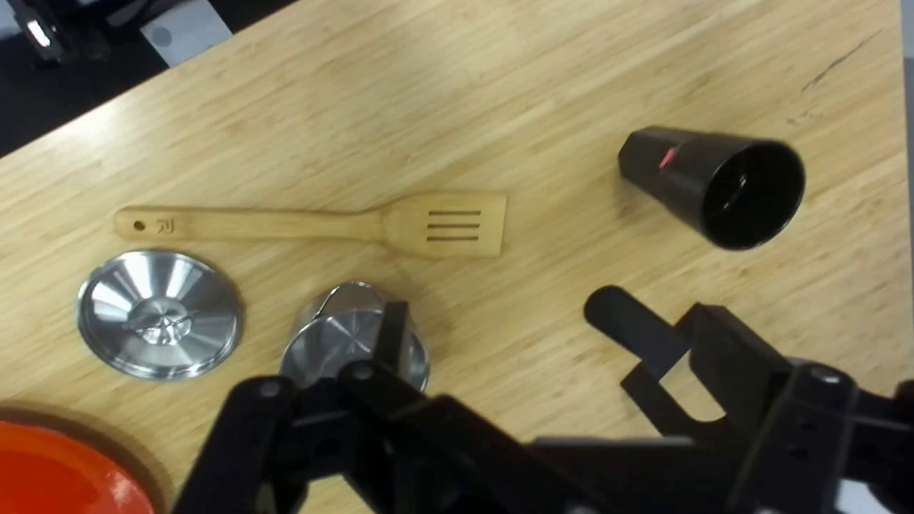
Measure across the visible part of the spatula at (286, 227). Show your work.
Real size ≈ 29.7 cm
Edge pixels: (114, 230), (504, 224)
Size in pixels = √((504 - 114)² + (230 - 224)²) = 390 px
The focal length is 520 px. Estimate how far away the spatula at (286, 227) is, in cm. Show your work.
Distance = focal length · real size / size in pixels = 520 · 29.7 / 390 = 39.6 cm
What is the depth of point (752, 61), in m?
0.444
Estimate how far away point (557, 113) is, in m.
0.425
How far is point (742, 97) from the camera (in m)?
0.455
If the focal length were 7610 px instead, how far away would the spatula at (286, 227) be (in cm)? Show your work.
Distance = focal length · real size / size in pixels = 7610 · 29.7 / 390 = 579.5 cm
